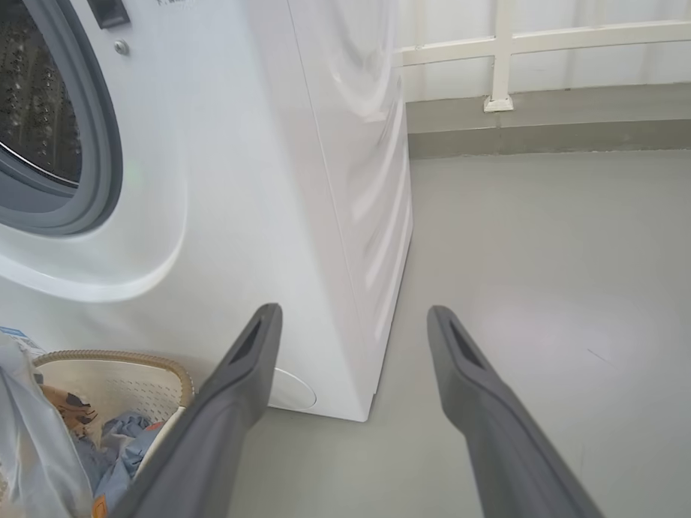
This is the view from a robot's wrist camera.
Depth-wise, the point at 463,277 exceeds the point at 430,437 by 188 mm.
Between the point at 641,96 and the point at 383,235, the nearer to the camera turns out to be the point at 383,235.
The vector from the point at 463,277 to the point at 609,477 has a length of 324 mm.
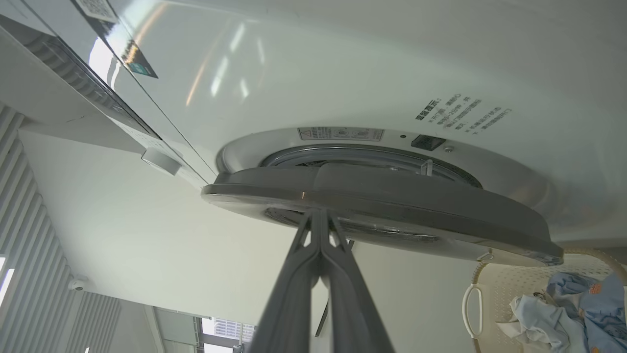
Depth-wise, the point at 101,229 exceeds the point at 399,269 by 443 mm.
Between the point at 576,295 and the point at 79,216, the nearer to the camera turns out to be the point at 576,295.
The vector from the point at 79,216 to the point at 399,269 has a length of 1946 mm.
